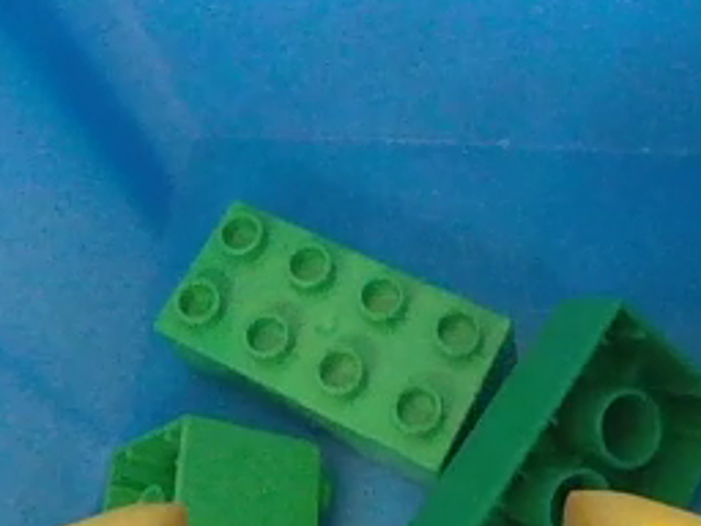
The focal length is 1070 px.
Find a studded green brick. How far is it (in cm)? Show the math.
Location: (332, 335)
Endpoints: (198, 257), (474, 404)
Size in the image = √((474 - 198)² + (404 - 257)²) = 313 px
Physical size ≈ 6.1 cm
Distance from the camera = focal length · physical size / size in the image = 1070 · 6.1 / 313 = 20.9 cm
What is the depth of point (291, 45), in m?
0.217
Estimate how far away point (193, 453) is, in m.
0.189
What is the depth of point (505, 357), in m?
0.198
